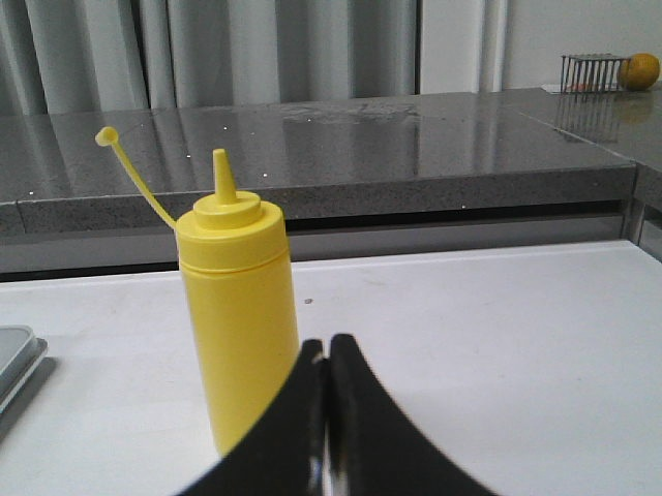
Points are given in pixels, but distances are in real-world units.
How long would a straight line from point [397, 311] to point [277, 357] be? 21.6 centimeters.
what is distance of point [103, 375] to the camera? 42.8 centimeters.
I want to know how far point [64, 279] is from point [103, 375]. 21.5 centimeters.
